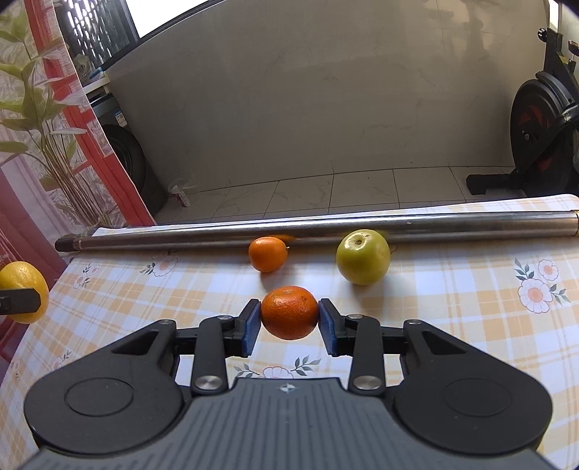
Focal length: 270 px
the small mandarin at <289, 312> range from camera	4.8 inches
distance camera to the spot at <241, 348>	3.6 inches
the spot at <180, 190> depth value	58.0 inches
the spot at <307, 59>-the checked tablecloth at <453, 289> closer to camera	the checked tablecloth at <453, 289>
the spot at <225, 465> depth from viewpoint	1.3 inches
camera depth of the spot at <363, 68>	36.4 inches
